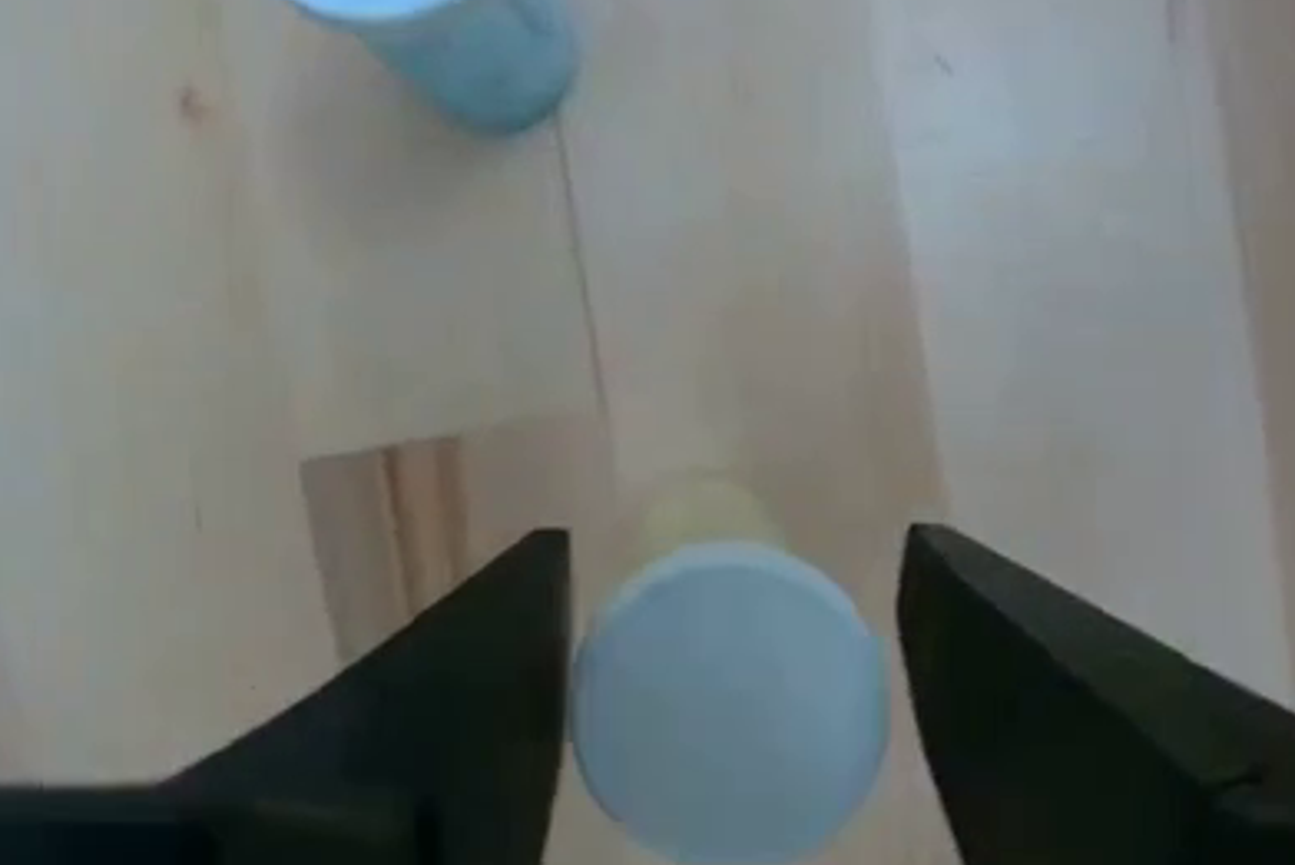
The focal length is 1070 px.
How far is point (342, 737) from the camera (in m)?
0.064
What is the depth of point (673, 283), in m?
0.146
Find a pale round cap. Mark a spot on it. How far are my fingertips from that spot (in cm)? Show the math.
Where the fingertips would meet: pixel (749, 580), depth ≈ 10.9 cm
Pale round cap: pixel (726, 710), depth ≈ 8.7 cm
Forward = object depth − fingertip depth = 8.7 − 10.9 = -2.2 cm
Right of the fingertips ≈ -0.4 cm
Down from the fingertips ≈ 0.7 cm
Straight-line distance = √(forward² + right² + down²) = √((-2.2)² + (-0.4)² + 0.7²) = 2.3 cm
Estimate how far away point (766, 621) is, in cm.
8.7
